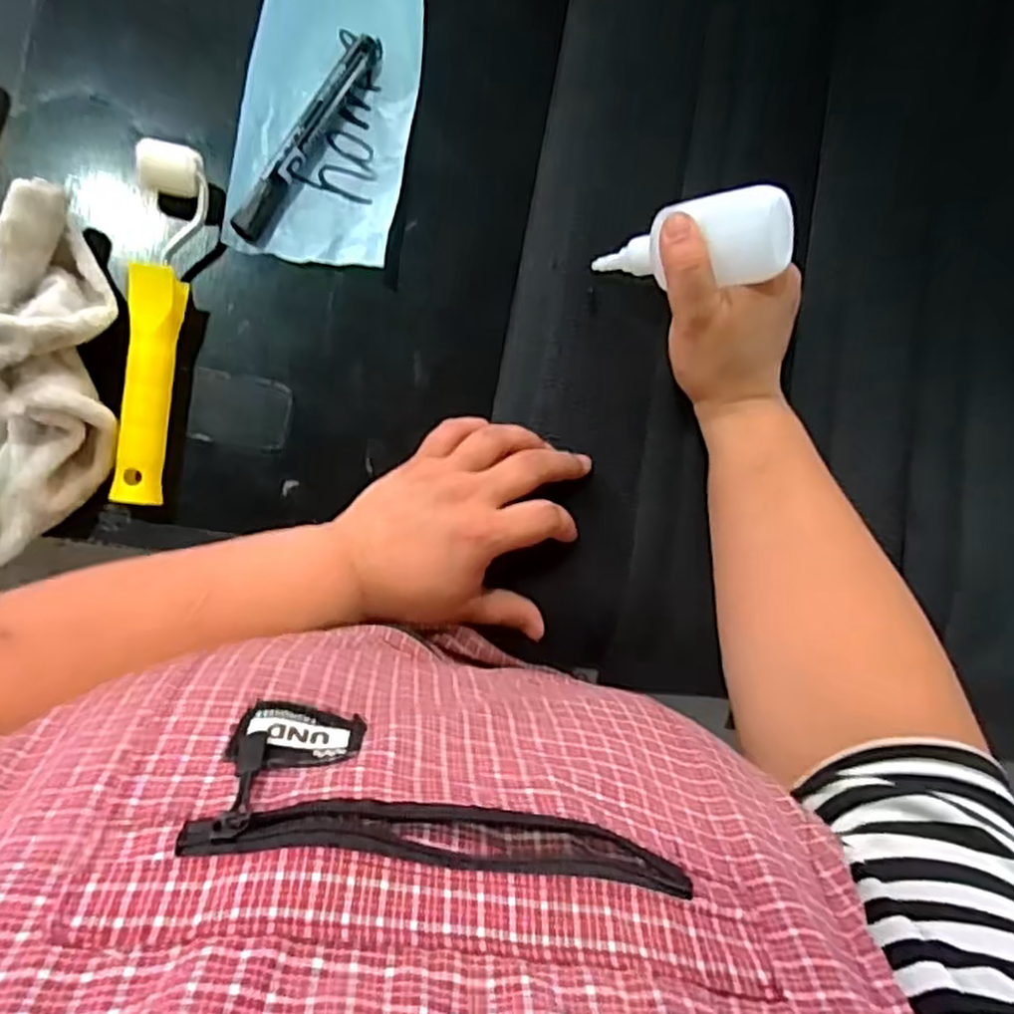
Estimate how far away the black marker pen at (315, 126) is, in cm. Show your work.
Opposite edges: (371, 36), (246, 242)
Physical span across the view ≈ 14.4 cm
Span in pixels = √((371 − 246)² + (242 − 36)²) = 241 px
Focal length ≈ 720 px
Distance from the camera = focal length × physical span / span in pixels = 720 × 14.4 / 241 = 43.0 cm
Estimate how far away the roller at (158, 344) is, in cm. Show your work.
Opposite edges: (176, 143), (146, 506)
Physical span across the view ≈ 20.5 cm
Span in pixels = √((176 − 146)² + (506 − 143)²) = 364 px
Distance from the camera = focal length × physical span / span in pixels = 720 × 20.5 / 364 = 40.5 cm
